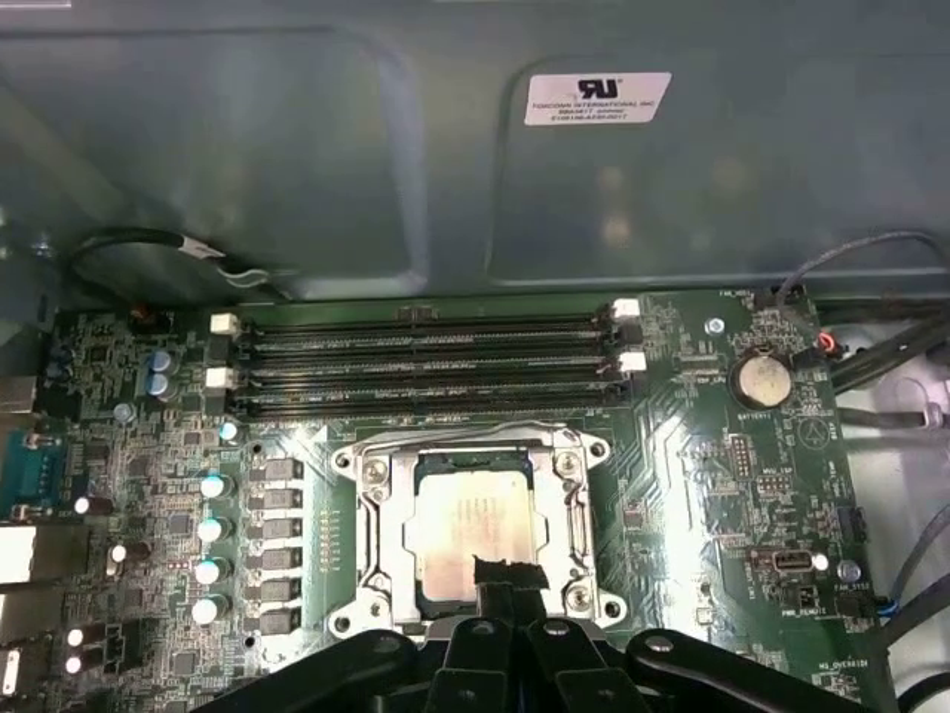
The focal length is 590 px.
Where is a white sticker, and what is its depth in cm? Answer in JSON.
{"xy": [609, 97], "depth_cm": 13.1}
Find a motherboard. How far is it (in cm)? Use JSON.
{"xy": [196, 444], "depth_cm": 21.9}
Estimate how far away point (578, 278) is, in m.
0.229
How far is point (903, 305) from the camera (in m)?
0.255
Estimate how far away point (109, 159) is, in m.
0.146
